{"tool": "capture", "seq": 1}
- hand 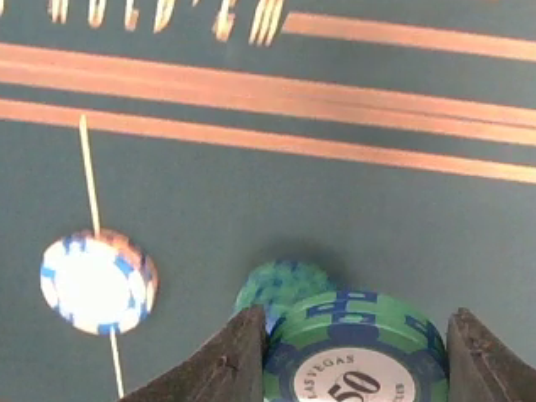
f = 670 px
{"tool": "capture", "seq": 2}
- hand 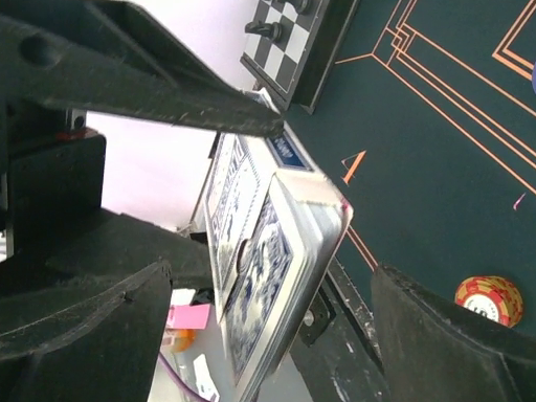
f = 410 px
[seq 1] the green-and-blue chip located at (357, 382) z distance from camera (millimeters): 136
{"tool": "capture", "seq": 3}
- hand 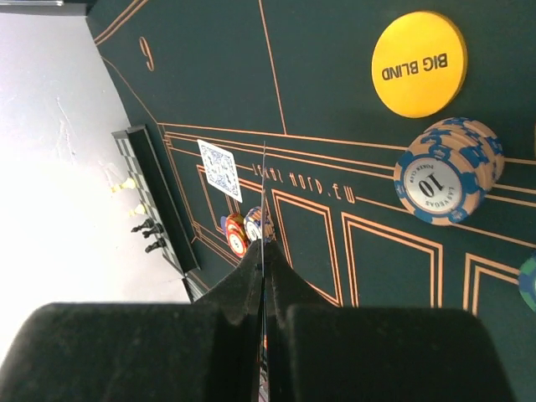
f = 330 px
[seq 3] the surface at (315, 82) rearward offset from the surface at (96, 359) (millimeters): 185
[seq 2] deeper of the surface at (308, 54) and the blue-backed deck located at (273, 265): surface at (308, 54)
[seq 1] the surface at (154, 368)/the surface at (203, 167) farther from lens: surface at (154, 368)
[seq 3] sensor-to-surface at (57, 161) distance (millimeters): 675
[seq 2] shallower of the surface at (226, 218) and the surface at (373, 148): surface at (226, 218)
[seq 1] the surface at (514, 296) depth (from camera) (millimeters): 230
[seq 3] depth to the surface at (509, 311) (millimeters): 170
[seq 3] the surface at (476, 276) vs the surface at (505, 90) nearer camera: surface at (505, 90)
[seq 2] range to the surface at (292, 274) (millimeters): 98
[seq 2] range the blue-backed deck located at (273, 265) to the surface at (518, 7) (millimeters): 305
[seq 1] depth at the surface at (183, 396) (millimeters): 95
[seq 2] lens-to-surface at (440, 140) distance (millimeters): 351
